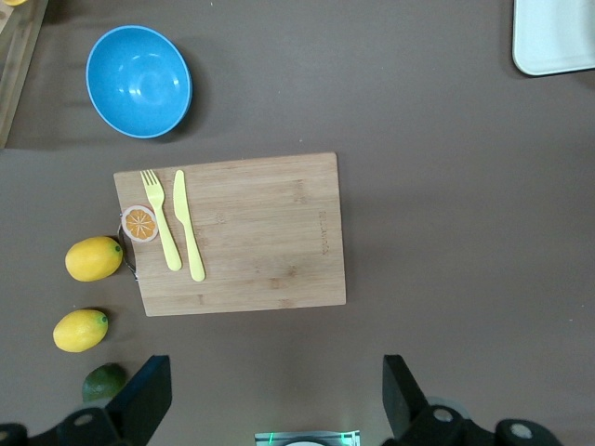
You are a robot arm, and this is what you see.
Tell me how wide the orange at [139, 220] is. 5.4 centimeters
